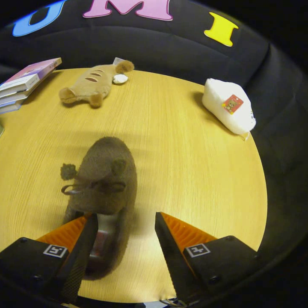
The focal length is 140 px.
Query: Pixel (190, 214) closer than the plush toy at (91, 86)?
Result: yes
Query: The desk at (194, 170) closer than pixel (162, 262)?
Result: no
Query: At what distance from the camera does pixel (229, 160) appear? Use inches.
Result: 11.6 in
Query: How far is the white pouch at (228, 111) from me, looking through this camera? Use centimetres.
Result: 27.4 cm
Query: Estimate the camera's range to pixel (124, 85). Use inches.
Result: 14.7 in
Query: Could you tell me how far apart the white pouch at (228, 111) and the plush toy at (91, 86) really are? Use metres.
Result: 0.321 m
